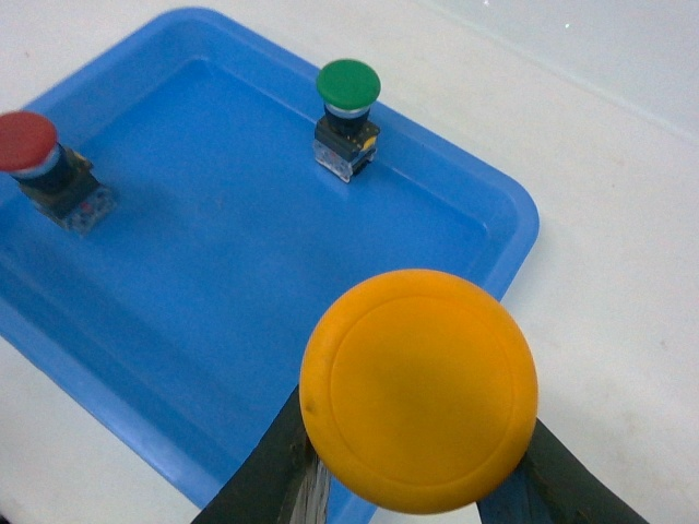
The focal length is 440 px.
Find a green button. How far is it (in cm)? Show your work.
Location: (347, 84)
Edge pixels: (317, 85), (379, 85)
Size in pixels = 379 - 317 = 62 px
True size ≈ 3.7 cm
Depth = focal length · true size / size in pixels = 440 · 3.7 / 62 = 26.3 cm
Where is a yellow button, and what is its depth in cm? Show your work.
Location: (418, 381)
Edge pixels: (299, 391), (536, 391)
Size in pixels = 536 - 299 = 237 px
True size ≈ 3.9 cm
Depth = focal length · true size / size in pixels = 440 · 3.9 / 237 = 7.2 cm
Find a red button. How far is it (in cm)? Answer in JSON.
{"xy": [27, 133], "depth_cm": 22.8}
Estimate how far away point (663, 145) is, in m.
0.360
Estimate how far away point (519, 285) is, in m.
0.295
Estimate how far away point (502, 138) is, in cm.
35.0
